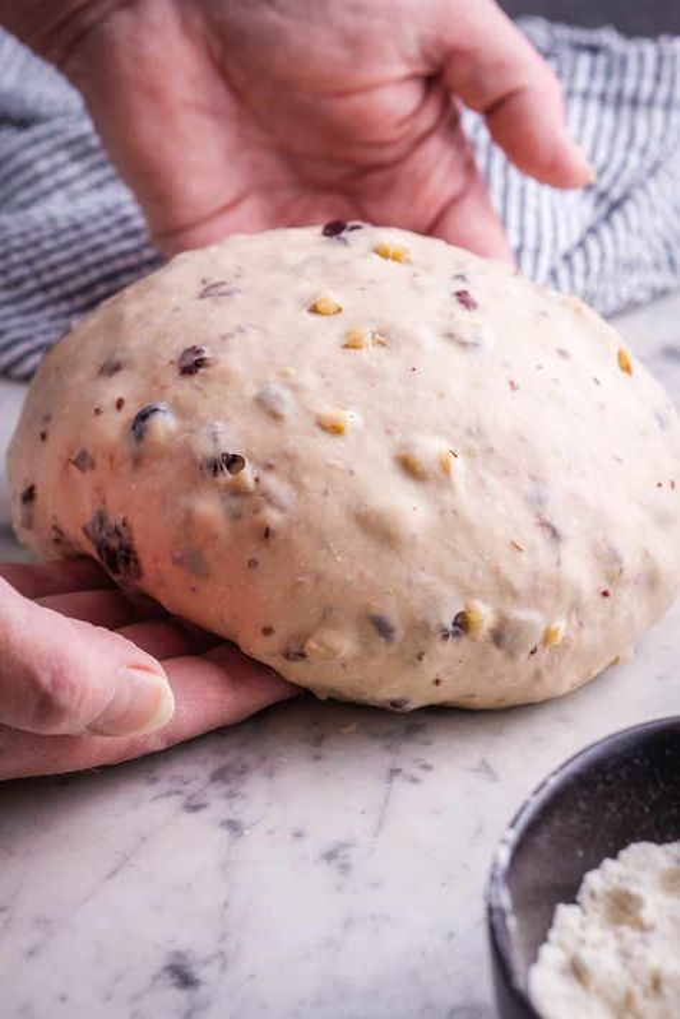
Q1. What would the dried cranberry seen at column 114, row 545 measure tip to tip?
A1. 1.7cm

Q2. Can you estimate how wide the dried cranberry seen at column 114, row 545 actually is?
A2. 0.9cm

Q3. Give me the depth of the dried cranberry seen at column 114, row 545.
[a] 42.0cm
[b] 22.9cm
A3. a

